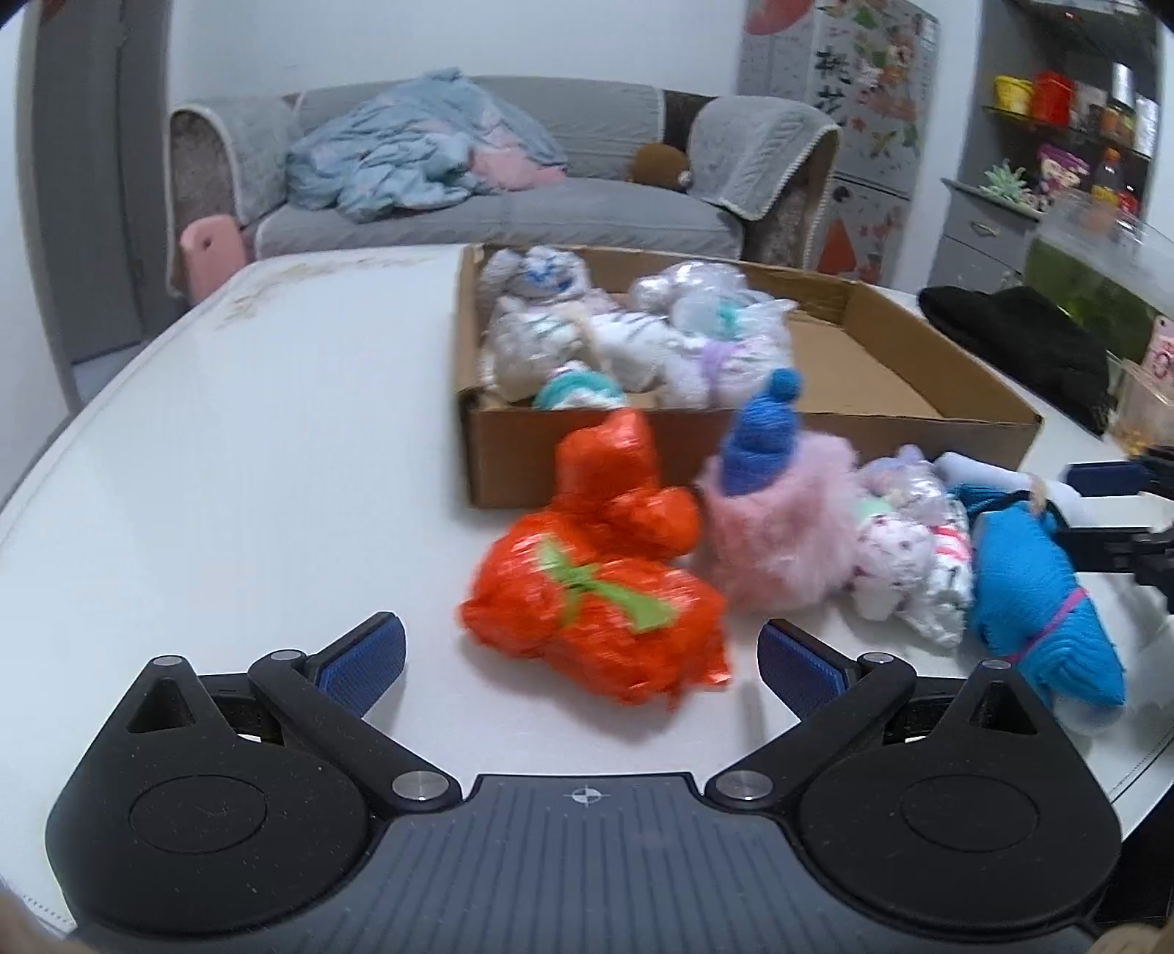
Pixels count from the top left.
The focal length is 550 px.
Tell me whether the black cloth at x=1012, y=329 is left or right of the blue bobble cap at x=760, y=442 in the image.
right
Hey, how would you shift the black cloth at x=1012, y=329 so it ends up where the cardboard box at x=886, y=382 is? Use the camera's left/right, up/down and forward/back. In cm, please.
left by 22.9 / down by 9.3 / back by 7.9
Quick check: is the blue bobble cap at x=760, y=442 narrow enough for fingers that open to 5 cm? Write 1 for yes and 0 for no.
1
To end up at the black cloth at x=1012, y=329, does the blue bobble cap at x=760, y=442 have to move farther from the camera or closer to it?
farther
